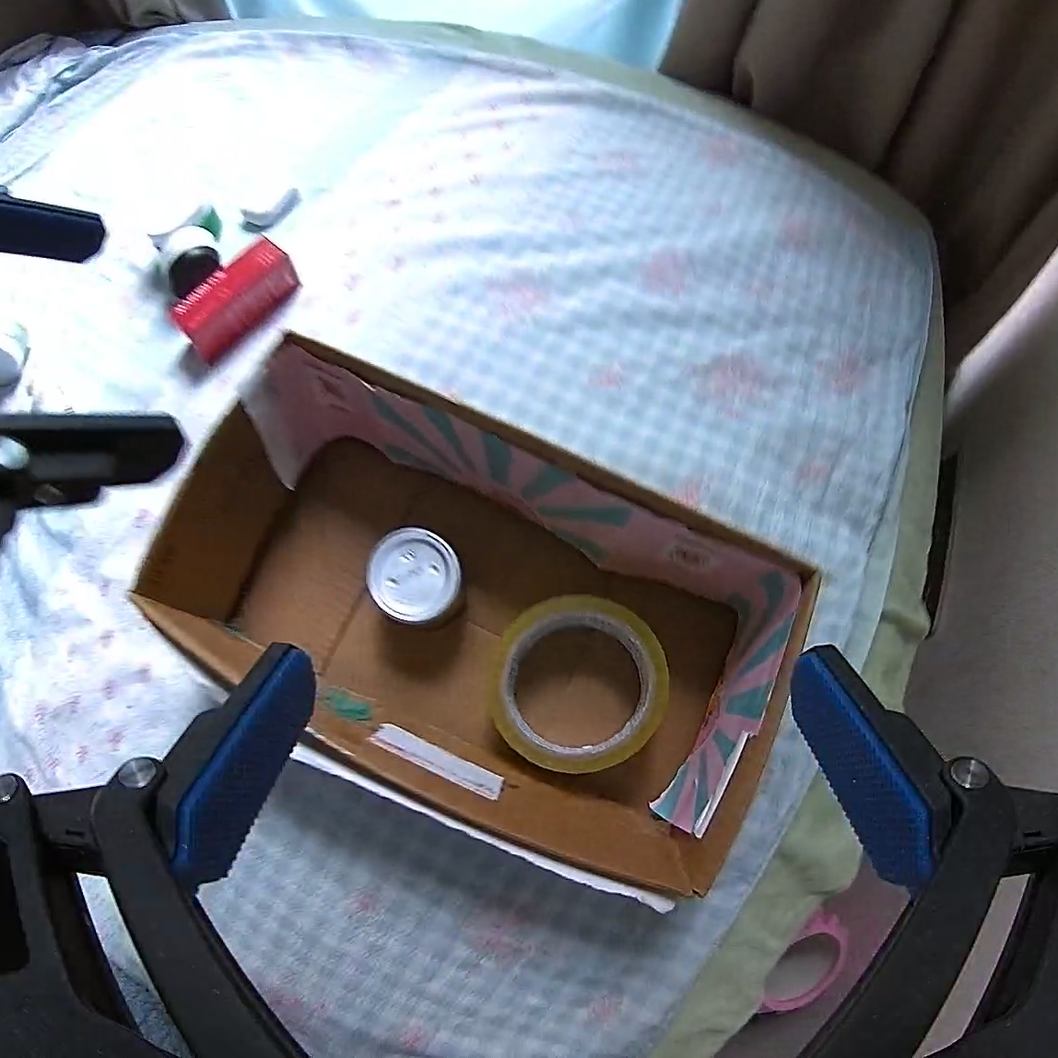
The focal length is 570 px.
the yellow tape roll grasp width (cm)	9.1
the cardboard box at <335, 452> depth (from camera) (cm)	36.0
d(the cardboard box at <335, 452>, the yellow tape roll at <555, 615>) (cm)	18.4
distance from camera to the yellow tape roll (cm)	29.7
